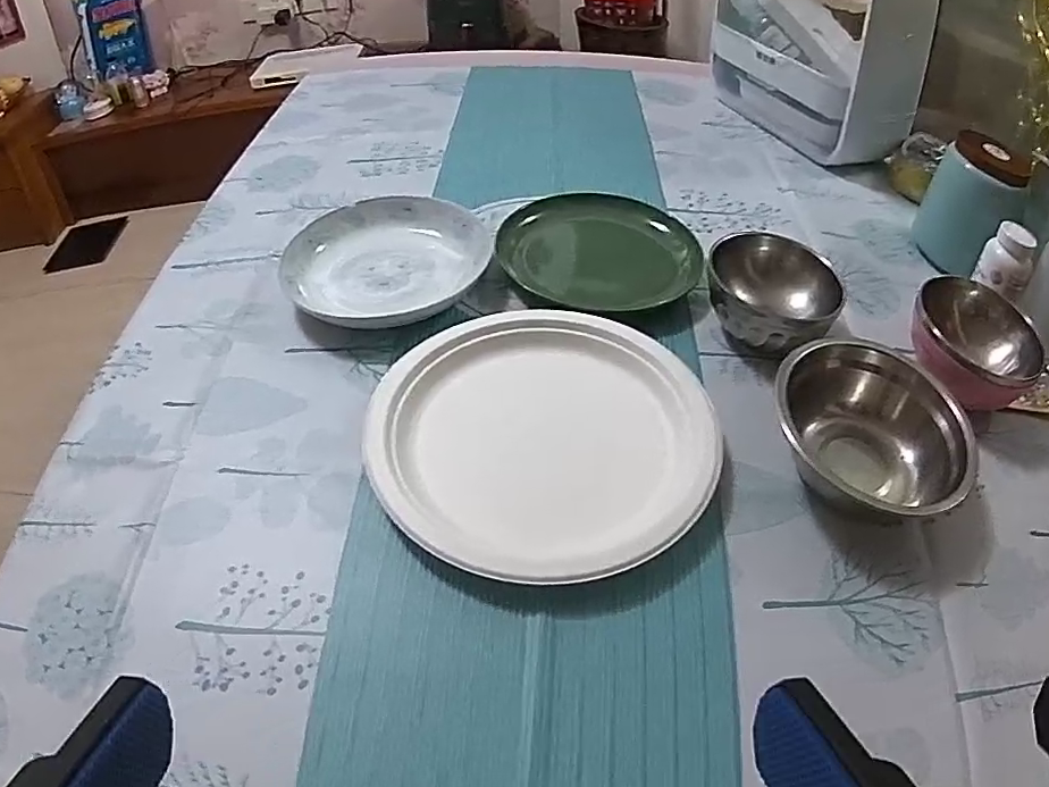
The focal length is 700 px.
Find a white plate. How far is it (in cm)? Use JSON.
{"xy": [538, 448], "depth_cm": 44.8}
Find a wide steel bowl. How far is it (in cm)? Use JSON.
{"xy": [879, 442], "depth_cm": 43.2}
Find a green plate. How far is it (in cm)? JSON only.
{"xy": [588, 252], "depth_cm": 57.1}
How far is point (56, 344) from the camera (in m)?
1.754
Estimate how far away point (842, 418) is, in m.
0.441
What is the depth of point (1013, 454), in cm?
42.0
